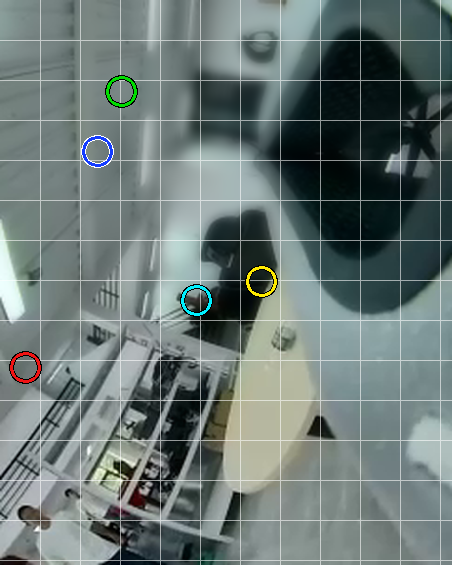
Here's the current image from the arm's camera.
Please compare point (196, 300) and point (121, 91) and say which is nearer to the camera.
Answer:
point (121, 91)
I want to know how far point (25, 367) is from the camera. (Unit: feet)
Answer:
approx. 10.2 ft
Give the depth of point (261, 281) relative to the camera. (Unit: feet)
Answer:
approx. 5.4 ft
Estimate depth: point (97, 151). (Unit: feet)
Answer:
approx. 10.0 ft
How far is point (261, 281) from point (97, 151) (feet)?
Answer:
approx. 9.1 ft
